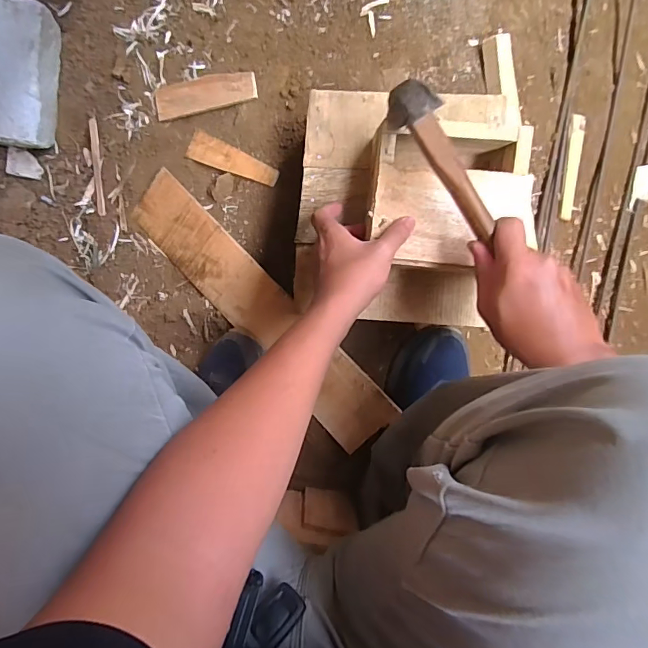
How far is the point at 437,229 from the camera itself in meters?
0.473

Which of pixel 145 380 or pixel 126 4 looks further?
pixel 126 4

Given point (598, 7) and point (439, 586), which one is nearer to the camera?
point (439, 586)

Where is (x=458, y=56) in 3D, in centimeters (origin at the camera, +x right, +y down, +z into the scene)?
(17.5, -35.9, 62.1)

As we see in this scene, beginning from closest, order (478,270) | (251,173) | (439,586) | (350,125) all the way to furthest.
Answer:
(439,586) < (478,270) < (350,125) < (251,173)

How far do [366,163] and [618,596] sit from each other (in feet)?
1.518

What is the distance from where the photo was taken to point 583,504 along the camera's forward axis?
0.590 feet

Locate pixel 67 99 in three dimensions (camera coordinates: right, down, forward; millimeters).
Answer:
(-409, -356, 663)

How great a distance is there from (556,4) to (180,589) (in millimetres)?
870

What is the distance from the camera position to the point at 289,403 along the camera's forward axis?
1.042ft

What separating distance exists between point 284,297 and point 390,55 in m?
0.357

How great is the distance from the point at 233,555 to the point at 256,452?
0.060m

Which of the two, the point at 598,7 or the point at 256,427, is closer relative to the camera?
the point at 256,427

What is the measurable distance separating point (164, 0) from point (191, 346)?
53.0 centimetres

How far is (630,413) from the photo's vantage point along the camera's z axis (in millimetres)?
184

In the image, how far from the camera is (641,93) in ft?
2.444

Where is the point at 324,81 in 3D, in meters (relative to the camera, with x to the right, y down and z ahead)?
(-0.004, -0.338, 0.622)

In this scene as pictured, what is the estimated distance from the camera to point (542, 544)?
0.190m

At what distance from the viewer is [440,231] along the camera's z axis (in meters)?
0.473

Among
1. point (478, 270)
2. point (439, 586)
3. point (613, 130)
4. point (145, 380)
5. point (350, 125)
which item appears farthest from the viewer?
point (613, 130)

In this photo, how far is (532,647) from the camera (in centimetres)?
20.1

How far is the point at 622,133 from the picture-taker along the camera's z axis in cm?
73.2

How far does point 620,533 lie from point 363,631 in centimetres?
23.4
